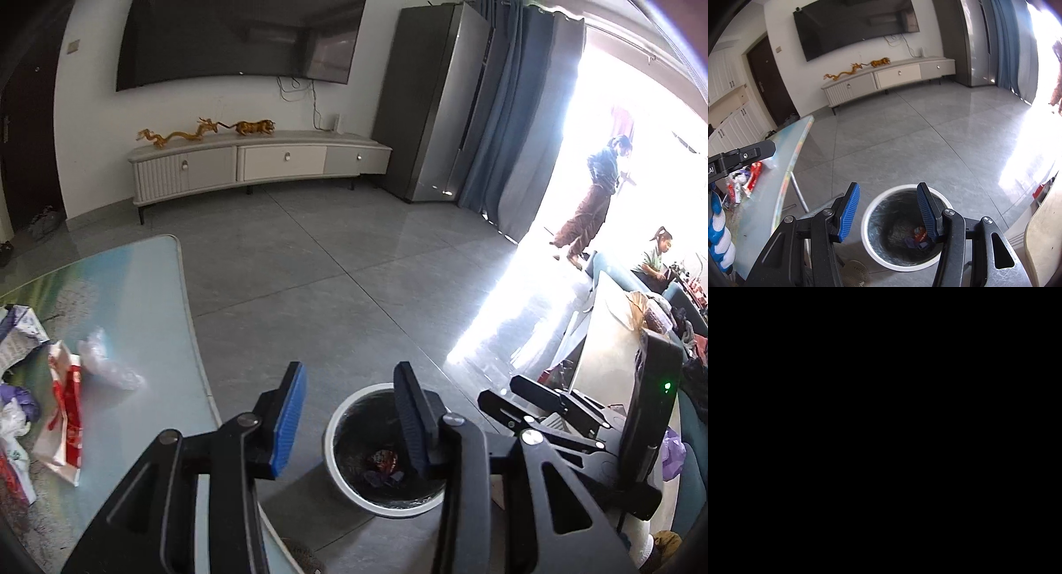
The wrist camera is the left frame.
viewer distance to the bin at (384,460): 51.1 centimeters
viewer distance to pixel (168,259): 32.0 centimeters
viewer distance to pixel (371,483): 47.3 centimeters
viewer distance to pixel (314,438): 60.8 centimeters
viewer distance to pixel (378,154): 184.6 centimeters
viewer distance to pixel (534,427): 13.4 centimeters
